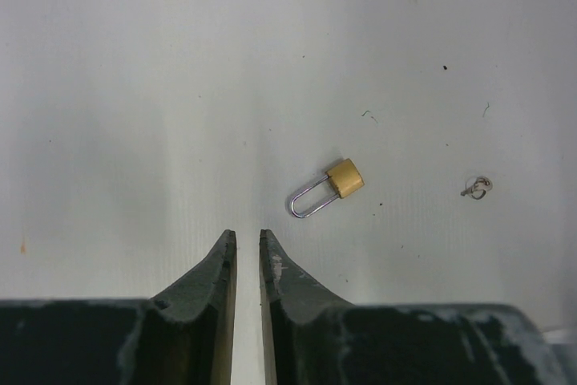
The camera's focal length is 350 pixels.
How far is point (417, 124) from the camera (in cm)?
34.8
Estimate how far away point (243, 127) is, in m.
0.320
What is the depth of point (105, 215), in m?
0.299
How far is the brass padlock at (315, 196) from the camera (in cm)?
32.8
